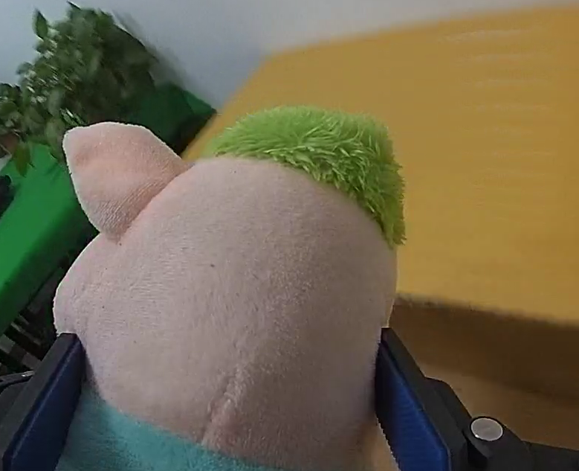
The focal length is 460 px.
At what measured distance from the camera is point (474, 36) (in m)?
0.558

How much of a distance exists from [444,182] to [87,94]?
81.4cm

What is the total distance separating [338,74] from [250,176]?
0.625 metres

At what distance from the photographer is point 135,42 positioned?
37.69 inches

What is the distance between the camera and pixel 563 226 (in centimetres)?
32.2

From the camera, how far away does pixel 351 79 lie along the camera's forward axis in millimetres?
645

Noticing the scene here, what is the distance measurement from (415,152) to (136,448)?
1.451ft

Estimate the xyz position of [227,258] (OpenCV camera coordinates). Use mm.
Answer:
(-13, 5, 98)

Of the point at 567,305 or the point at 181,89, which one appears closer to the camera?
the point at 567,305

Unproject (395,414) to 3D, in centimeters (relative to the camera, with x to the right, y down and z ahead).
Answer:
(2.5, 4.1, 9.7)

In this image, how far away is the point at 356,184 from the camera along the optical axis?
0.112 m

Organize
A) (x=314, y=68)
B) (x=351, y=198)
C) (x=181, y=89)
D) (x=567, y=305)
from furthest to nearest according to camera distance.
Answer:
(x=181, y=89) → (x=314, y=68) → (x=567, y=305) → (x=351, y=198)

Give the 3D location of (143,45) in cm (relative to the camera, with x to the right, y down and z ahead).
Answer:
(-33.6, -44.9, 96.8)

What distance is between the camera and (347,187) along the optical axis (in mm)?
111

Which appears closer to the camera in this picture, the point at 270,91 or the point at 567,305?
the point at 567,305

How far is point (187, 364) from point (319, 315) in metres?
0.029

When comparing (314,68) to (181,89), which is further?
(181,89)

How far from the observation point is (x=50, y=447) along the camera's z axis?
0.256ft

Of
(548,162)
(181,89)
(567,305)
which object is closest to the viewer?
(567,305)

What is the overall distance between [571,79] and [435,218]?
0.769 ft

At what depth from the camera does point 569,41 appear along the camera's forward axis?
44.6 cm

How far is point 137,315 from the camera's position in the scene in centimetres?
9.7

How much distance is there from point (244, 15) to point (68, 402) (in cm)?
79.7
